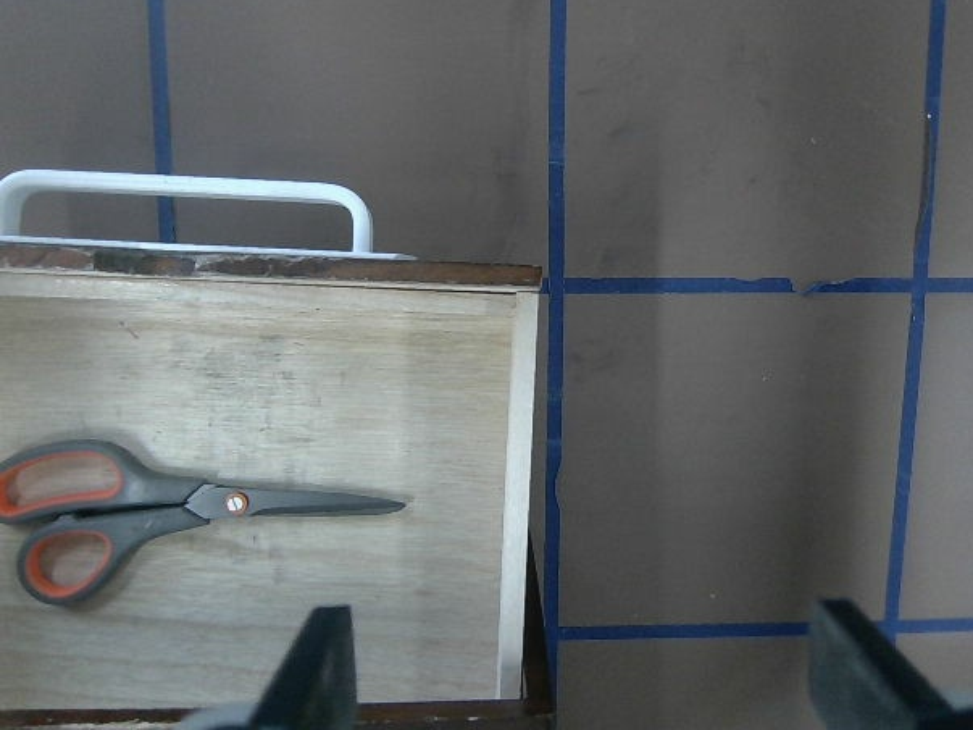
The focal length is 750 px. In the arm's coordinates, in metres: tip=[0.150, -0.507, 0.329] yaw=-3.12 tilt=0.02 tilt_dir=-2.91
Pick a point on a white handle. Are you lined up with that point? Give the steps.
White handle: at (20, 184)
Going straight down, the gripper lands at: (538, 441)
Error right in the image ≈ -0.225 m
Error up in the image ≈ 0.117 m
Image right, in the arm's axes = (cos(yaw), sin(yaw)) = (cos(-3.12), sin(-3.12)) = (-1.000, -0.022)
Image up, in the arm's axes = (-sin(yaw), cos(yaw)) = (0.022, -1.000)
Move = error right * image right + error up * image up = -0.225 * (-1.000, -0.022) + 0.117 * (0.022, -1.000) = (0.228, -0.112) m
Target = tip + move = (0.150, -0.507) + (0.228, -0.112) = (0.378, -0.619) m
Length of the move = sqrt(0.228^2 + (-0.112)^2) = 0.254 m
Lined up (within 0.02 m)? 0.254 >= 0.02, so no
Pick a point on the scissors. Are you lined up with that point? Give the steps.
Scissors: at (113, 504)
Going straight down, the gripper lands at: (538, 441)
Error right in the image ≈ -0.204 m
Error up in the image ≈ -0.034 m
Image right, in the arm's axes = (cos(yaw), sin(yaw)) = (cos(-3.12), sin(-3.12)) = (-1.000, -0.022)
Image up, in the arm's axes = (-sin(yaw), cos(yaw)) = (0.022, -1.000)
Move = error right * image right + error up * image up = -0.204 * (-1.000, -0.022) + (-0.034) * (0.022, -1.000) = (0.203, 0.038) m
Target = tip + move = (0.150, -0.507) + (0.203, 0.038) = (0.353, -0.469) m
Length of the move = sqrt(0.203^2 + 0.038^2) = 0.207 m
Lined up (within 0.02 m)? 0.207 >= 0.02, so no
